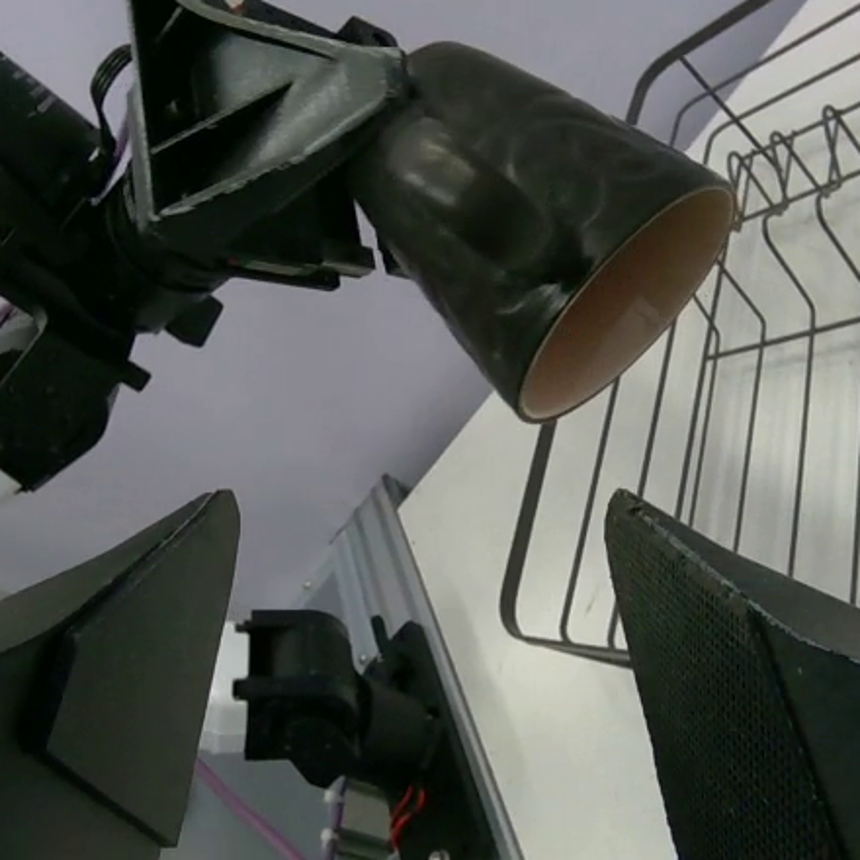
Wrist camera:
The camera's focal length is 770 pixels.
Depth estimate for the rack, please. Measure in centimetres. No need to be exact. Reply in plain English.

The rack sits about 41 centimeters away.

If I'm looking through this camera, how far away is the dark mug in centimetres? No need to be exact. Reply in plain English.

Approximately 15 centimeters.

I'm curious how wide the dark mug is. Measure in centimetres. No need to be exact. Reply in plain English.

It's about 6 centimeters across.

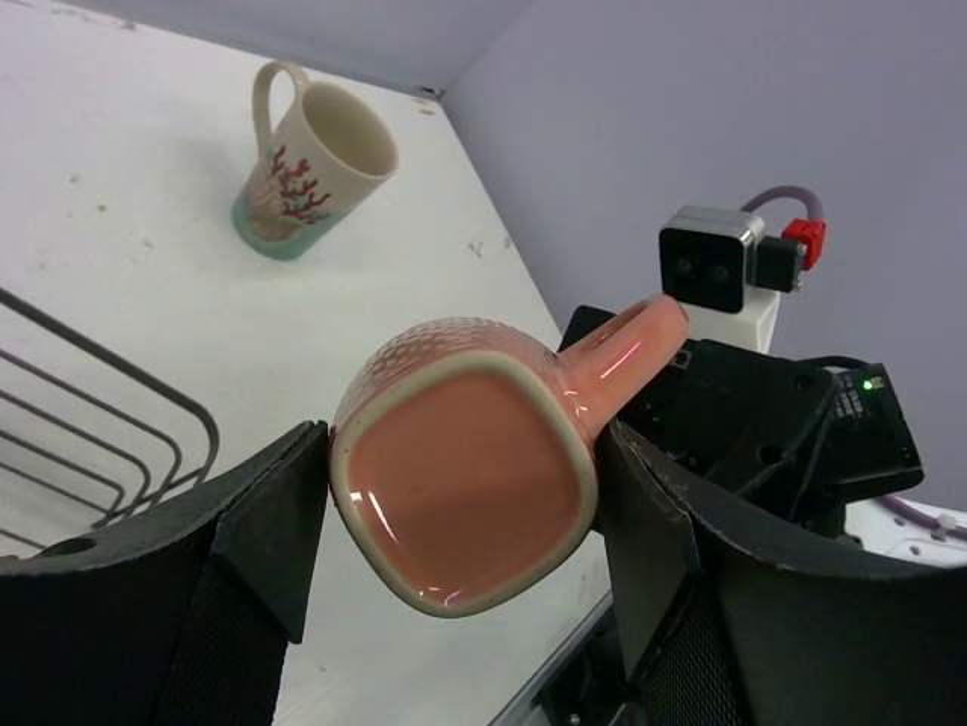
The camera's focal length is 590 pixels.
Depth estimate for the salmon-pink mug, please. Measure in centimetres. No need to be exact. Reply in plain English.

The salmon-pink mug sits about 12 centimeters away.

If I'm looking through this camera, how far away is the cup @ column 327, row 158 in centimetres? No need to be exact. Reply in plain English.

Approximately 44 centimeters.

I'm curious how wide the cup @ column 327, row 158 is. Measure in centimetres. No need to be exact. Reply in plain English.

It's about 11 centimeters across.

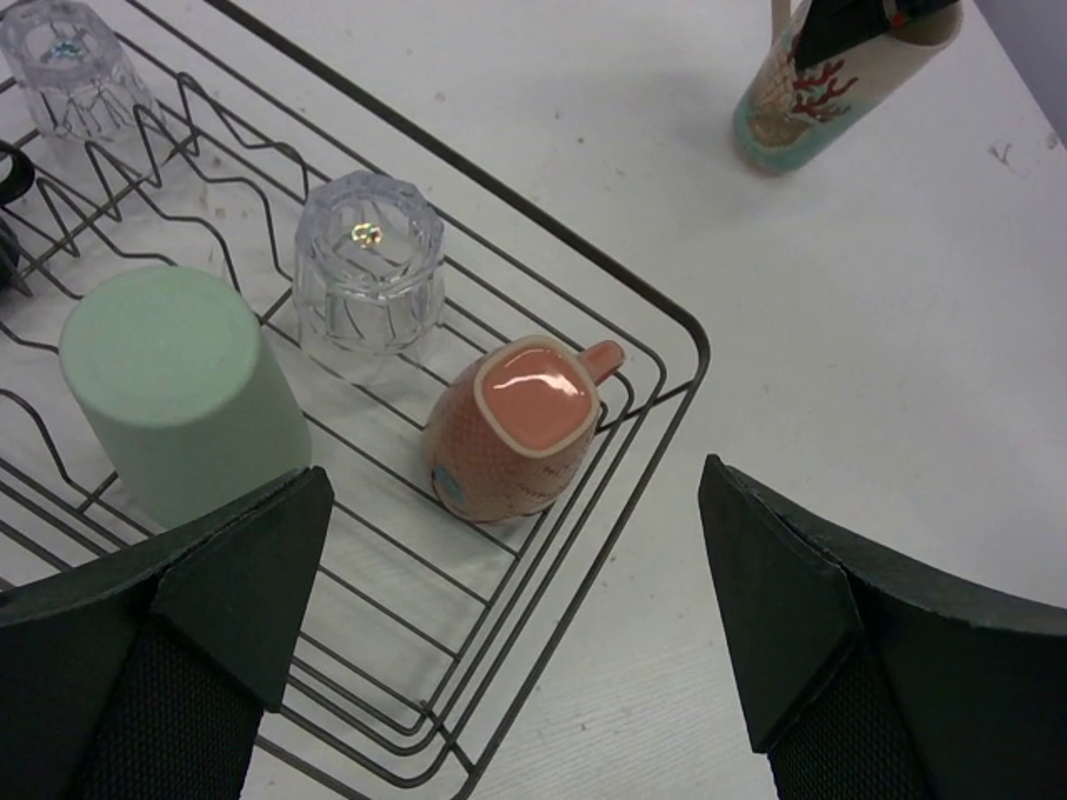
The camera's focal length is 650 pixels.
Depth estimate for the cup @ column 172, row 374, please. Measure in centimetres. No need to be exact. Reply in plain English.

The cup @ column 172, row 374 sits about 21 centimeters away.

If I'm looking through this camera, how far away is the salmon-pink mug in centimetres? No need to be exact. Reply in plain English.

Approximately 26 centimeters.

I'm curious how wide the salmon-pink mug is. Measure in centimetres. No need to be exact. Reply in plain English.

It's about 7 centimeters across.

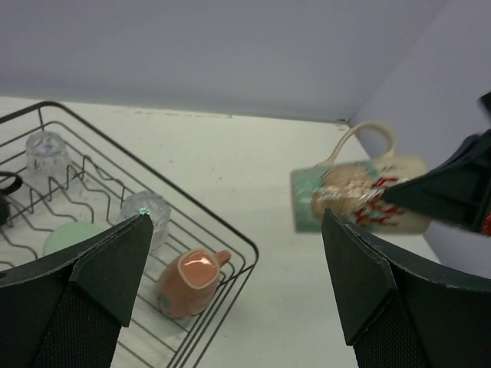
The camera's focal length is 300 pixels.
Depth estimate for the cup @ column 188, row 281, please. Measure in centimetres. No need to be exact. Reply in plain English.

The cup @ column 188, row 281 sits about 35 centimeters away.

